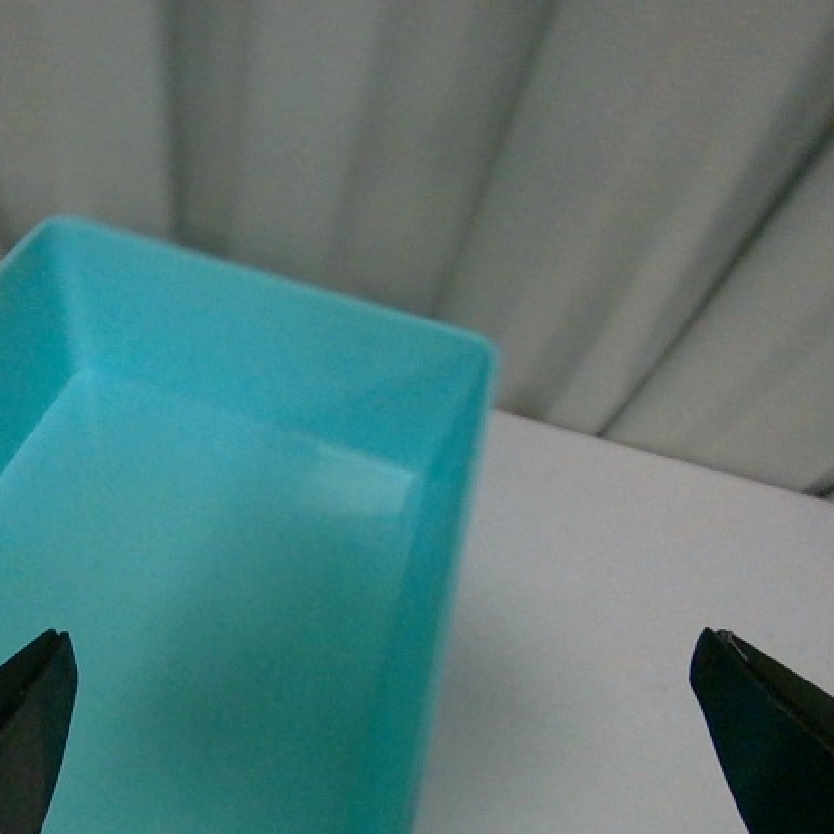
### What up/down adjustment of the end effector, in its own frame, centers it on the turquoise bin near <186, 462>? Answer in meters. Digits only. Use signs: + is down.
0.140

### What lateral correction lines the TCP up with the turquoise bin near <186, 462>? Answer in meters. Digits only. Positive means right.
-0.074

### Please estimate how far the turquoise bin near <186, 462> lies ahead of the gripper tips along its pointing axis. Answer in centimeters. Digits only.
29.9

